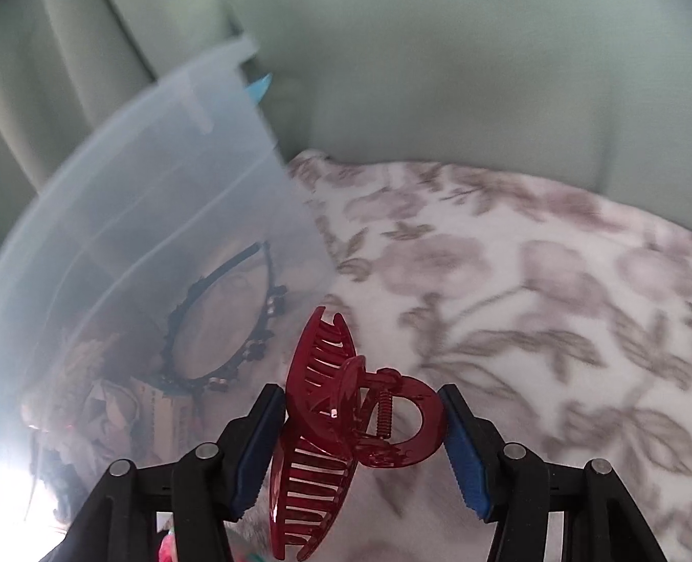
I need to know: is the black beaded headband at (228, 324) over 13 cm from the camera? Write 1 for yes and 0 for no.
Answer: 1
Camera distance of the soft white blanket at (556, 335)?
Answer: ~12.6 cm
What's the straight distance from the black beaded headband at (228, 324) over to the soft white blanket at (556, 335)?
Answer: ~17.1 cm
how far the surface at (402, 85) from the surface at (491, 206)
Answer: ~10.8 cm
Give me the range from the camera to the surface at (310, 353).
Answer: ~12.8 cm
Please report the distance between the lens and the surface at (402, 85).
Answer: ~19.4 cm
